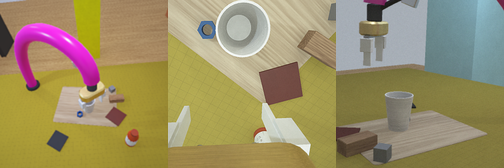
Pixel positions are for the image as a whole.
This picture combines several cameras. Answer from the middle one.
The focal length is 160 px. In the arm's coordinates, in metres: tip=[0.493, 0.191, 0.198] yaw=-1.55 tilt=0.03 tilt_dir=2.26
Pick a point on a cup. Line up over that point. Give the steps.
Cup: at (243, 28)
Spot straight below the gripper: (227, 69)
Error right in the image ≈ 0.033 m
Error up in the image ≈ 0.084 m
Image right, in the arm's axes = (cos(yaw), sin(yaw)) = (cos(-1.55), sin(-1.55)) = (0.021, -1.000)
Image up, in the arm's axes = (-sin(yaw), cos(yaw)) = (1.000, 0.021)
Move = error right × image right + error up × image up = 0.033 × (0.021, -1.000) + 0.084 × (1.000, 0.021) = (0.085, -0.031) m
New position = tip + move = (0.493, 0.191) + (0.085, -0.031) = (0.578, 0.160) m
Length of the move = √(0.085² + (-0.031)²) = 0.090 m
Lined up before moving (within 0.02 m)? 0.090 ≥ 0.02, so no
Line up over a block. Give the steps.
Block: at (323, 49)
Spot straight below the gripper: (227, 69)
Error right in the image ≈ 0.180 m
Error up in the image ≈ 0.045 m
Image right, in the arm's axes = (cos(yaw), sin(yaw)) = (cos(-1.55), sin(-1.55)) = (0.021, -1.000)
Image up, in the arm's axes = (-sin(yaw), cos(yaw)) = (1.000, 0.021)
Move = error right × image right + error up × image up = 0.180 × (0.021, -1.000) + 0.045 × (1.000, 0.021) = (0.049, -0.179) m
New position = tip + move = (0.493, 0.191) + (0.049, -0.179) = (0.542, 0.012) m
Length of the move = √(0.049² + (-0.179)²) = 0.186 m
Lined up before moving (within 0.02 m)? 0.186 ≥ 0.02, so no
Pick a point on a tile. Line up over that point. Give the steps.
Tile: at (281, 83)
Spot straight below the gripper: (227, 69)
Error right in the image ≈ 0.118 m
Error up in the image ≈ -0.032 m
Image right, in the arm's axes = (cos(yaw), sin(yaw)) = (cos(-1.55), sin(-1.55)) = (0.021, -1.000)
Image up, in the arm's axes = (-sin(yaw), cos(yaw)) = (1.000, 0.021)
Move = error right × image right + error up × image up = 0.118 × (0.021, -1.000) + (-0.032) × (1.000, 0.021) = (-0.030, -0.119) m
New position = tip + move = (0.493, 0.191) + (-0.030, -0.119) = (0.463, 0.072) m
Length of the move = √((-0.030)² + (-0.119)²) = 0.123 m
Lined up before moving (within 0.02 m)? 0.123 ≥ 0.02, so no
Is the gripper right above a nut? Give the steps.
Nut: at (201, 31)
Spot straight below the gripper: (227, 69)
Error right in the image ≈ -0.046 m
Error up in the image ≈ 0.081 m
Image right, in the arm's axes = (cos(yaw), sin(yaw)) = (cos(-1.55), sin(-1.55)) = (0.021, -1.000)
Image up, in the arm's axes = (-sin(yaw), cos(yaw)) = (1.000, 0.021)
Move = error right × image right + error up × image up = -0.046 × (0.021, -1.000) + 0.081 × (1.000, 0.021) = (0.080, 0.048) m
New position = tip + move = (0.493, 0.191) + (0.080, 0.048) = (0.573, 0.239) m
Length of the move = √(0.080² + 0.048²) = 0.093 m
Lined up (within 0.02 m)? 0.093 ≥ 0.02, so no
